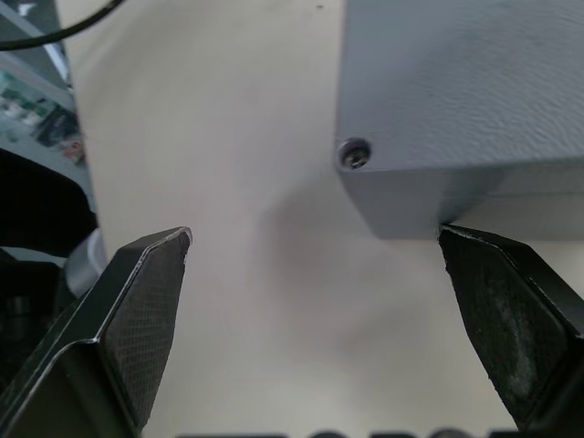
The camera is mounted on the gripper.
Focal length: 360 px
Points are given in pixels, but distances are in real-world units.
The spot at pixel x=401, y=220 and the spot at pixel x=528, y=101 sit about four centimetres from each other.
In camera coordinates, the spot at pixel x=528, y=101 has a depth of seven centimetres.
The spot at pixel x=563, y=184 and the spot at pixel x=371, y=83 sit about four centimetres from each other.
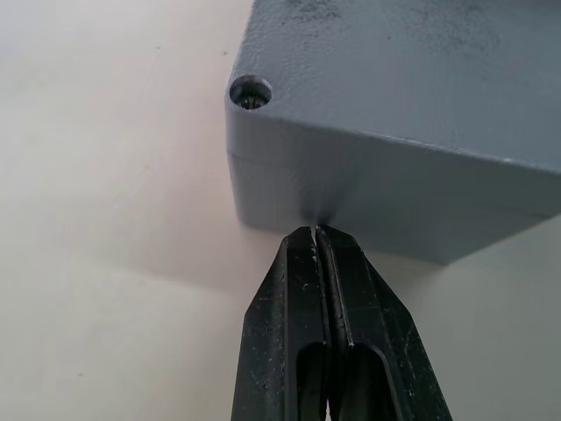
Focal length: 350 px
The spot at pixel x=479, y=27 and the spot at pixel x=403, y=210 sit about four centimetres from each other.
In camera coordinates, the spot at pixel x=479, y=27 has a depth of seven centimetres.
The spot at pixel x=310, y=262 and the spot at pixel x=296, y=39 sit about four centimetres from each other.
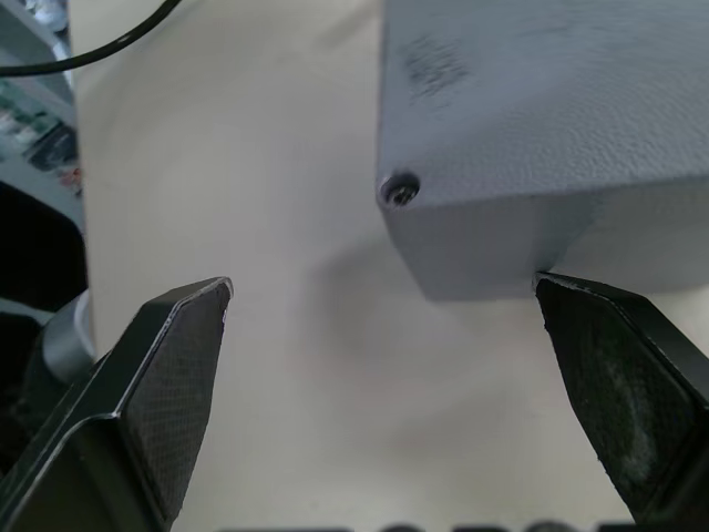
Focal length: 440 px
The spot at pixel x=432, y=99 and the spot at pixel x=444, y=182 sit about two centimetres from each other.
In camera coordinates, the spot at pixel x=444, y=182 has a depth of eight centimetres.
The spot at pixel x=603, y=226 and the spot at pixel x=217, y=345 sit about eight centimetres from each other.
